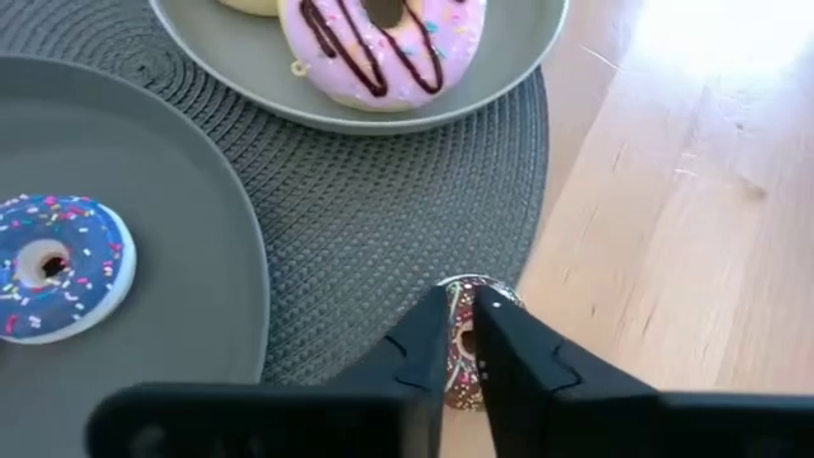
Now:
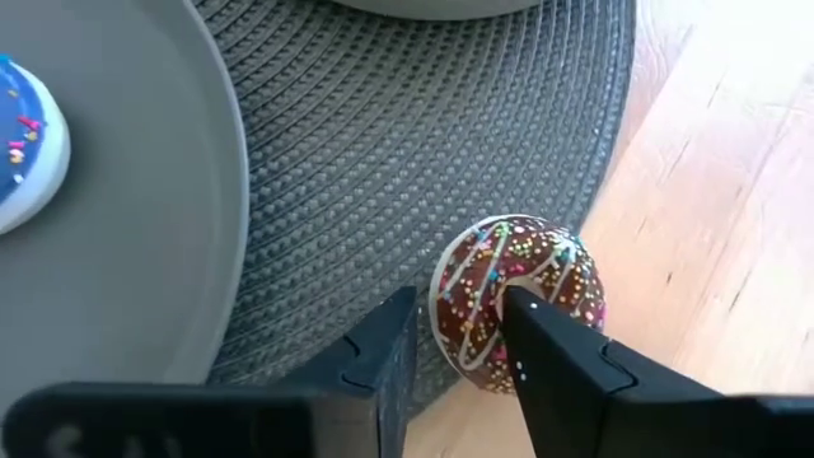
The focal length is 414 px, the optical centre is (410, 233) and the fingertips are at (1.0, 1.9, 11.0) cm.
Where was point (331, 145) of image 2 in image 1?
[324, 235]
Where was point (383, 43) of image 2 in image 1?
[357, 153]
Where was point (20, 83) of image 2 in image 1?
[106, 219]
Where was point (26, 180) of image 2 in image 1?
[113, 285]
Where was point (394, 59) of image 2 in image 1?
[366, 164]
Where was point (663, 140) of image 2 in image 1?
[579, 204]
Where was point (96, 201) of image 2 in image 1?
[157, 296]
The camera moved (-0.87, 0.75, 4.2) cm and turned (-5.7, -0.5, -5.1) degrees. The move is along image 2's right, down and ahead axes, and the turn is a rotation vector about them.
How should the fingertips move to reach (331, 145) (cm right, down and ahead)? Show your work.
In image 1: (324, 235)
Lens distortion: small
Without the rotation = (324, 235) rotated by (5.7, 0.5, 5.1) degrees = (329, 186)
Parallax in y = 186 - 145 = 41 px
Pixels from centre = 186 - 233 = -47 px
Depth = (focal length · move down - pixels from centre · move ahead) / parallax = (414 · 0.75 - (-47) · 4.2) / 41 = (310.5 - (-197.4)) / 41 = 507.9 / 41 = 12.4 cm
Right of the camera = (x - centre x) · depth / focal length = (331 - 410) · 12.4 / 414 = -2.4 cm
Down from the camera = (y - centre y) · depth / focal length = (145 - 233) · 12.4 / 414 = -2.6 cm
From the fingertips = (right, down, depth) - fingertips = (-2.4, -2.6, 12.4) - (1.0, 1.9, 11.0) = (-3.4, -4.5, 1.4) cm
Between the fingers? no
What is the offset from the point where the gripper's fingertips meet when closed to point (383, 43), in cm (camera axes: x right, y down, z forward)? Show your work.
In image 1: (357, 153)
Lens distortion: small
Without the rotation = (357, 153) rotated by (5.7, 0.5, 5.1) degrees = (369, 105)
Parallax in y = 105 - 43 = 62 px
Pixels from centre = 105 - 233 = -128 px
Depth = (focal length · move down - pixels from centre · move ahead) / parallax = (414 · 0.75 - (-128) · 4.2) / 62 = (310.5 - (-537.6)) / 62 = 848.1 / 62 = 13.7 cm
Right of the camera = (x - centre x) · depth / focal length = (383 - 410) · 13.7 / 414 = -0.9 cm
Down from the camera = (y - centre y) · depth / focal length = (43 - 233) · 13.7 / 414 = -6.3 cm
From the fingertips = (right, down, depth) - fingertips = (-0.9, -6.3, 13.7) - (1.0, 1.9, 11.0) = (-1.9, -8.2, 2.7) cm
Between the fingers? no
